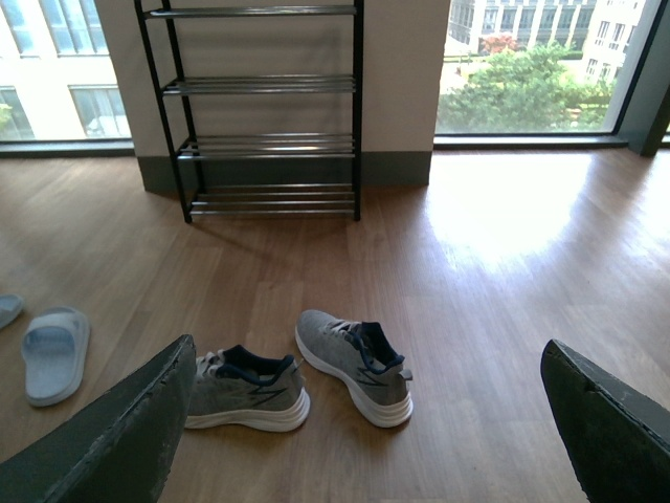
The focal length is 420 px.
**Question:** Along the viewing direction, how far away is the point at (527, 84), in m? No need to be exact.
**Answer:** 1.62

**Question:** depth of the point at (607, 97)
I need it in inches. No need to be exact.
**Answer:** 65

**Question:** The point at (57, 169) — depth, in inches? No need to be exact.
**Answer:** 61

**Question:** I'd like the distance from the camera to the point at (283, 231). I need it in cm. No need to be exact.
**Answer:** 115

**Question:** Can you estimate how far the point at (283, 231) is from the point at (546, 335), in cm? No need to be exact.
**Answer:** 69

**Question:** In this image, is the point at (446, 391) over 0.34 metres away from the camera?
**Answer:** Yep.

